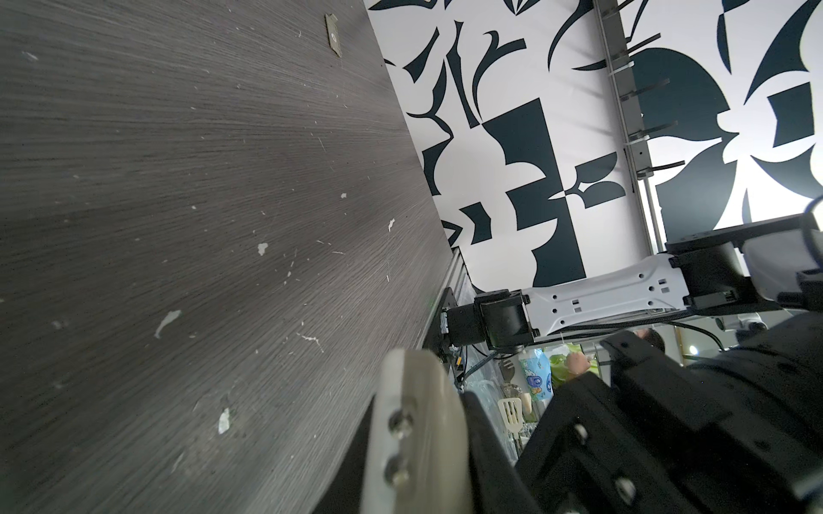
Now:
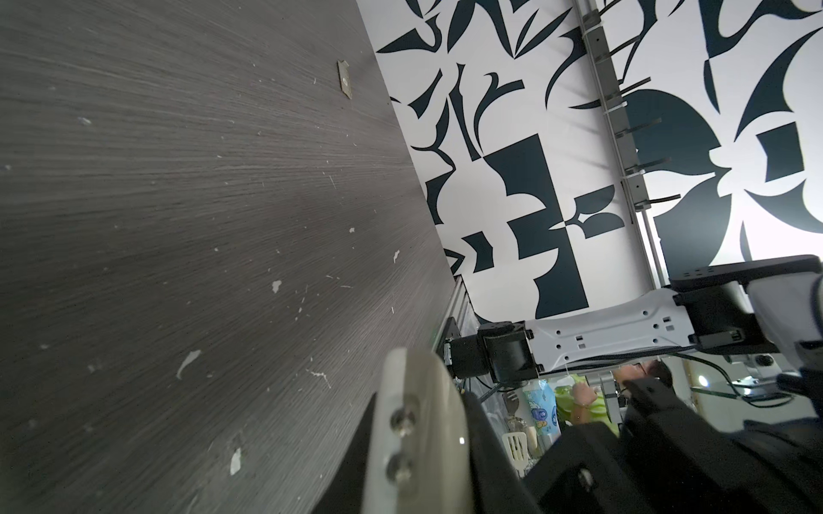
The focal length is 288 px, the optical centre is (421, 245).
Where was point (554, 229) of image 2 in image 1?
[553, 199]
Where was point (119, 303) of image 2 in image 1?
[84, 258]
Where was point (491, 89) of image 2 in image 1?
[491, 49]
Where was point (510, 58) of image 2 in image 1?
[512, 14]
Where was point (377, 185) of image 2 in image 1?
[370, 150]
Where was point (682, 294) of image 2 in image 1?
[677, 256]
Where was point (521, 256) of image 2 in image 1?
[519, 227]
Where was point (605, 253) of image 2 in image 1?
[604, 223]
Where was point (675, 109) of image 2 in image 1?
[684, 70]
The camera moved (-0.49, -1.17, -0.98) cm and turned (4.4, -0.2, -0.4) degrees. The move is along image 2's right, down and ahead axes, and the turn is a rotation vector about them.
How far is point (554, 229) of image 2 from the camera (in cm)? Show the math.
Same point in image 1: (553, 199)
Lens distortion: small
With the camera's turn undone = (553, 199) rotated by (-4.4, 0.2, 0.4) degrees = (553, 222)
Shift in y = 222 − 229 = -7 px, too small to triangulate
Depth by eye ≈ 70.7 cm
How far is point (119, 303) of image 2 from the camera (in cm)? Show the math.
Same point in image 1: (84, 258)
Lens distortion: small
With the camera's turn undone = (84, 258) rotated by (-4.4, 0.2, 0.4) degrees = (84, 278)
Shift in x = 84 − 119 = -35 px
Pixels from centre = 84 − 421 = -337 px
Depth = (focal length × move right − pixels from centre × move ahead) / shift = (288 × (-0.49) − (-337) × (-0.98)) / (-35) = (-141.12 − 330.26) / (-35) = -471.38 / (-35) = 13.5 cm
